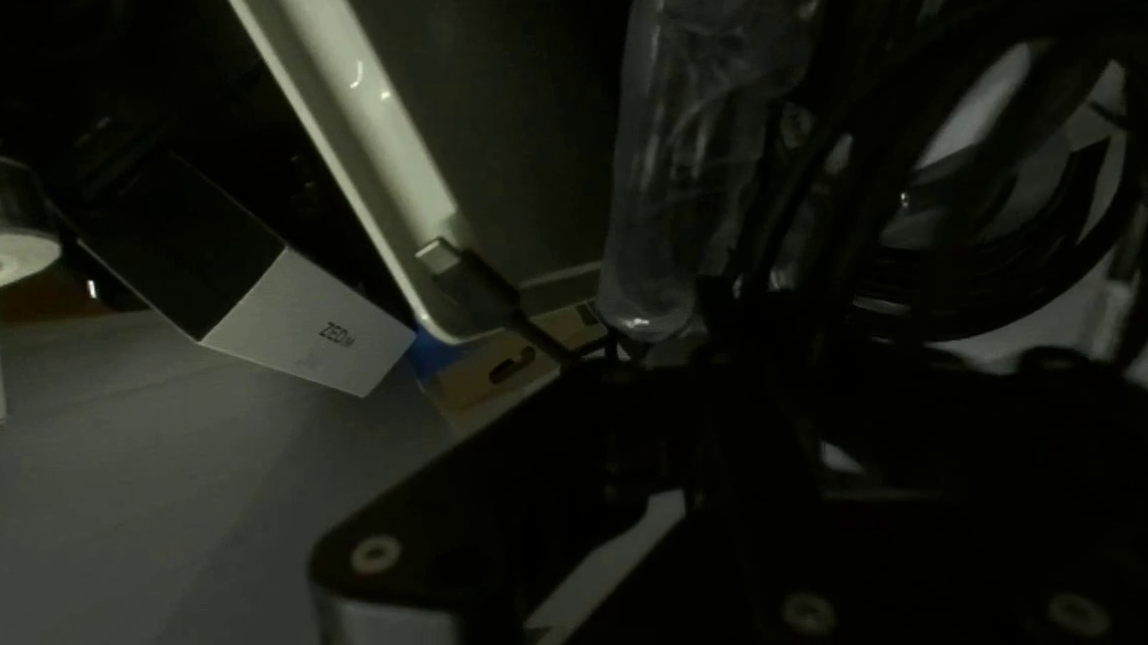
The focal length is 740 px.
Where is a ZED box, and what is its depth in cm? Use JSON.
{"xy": [308, 325], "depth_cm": 30.3}
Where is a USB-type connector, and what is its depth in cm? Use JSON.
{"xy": [474, 285], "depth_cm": 16.7}
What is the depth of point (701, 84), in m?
0.14
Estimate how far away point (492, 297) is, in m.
0.17
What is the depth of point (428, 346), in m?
0.39
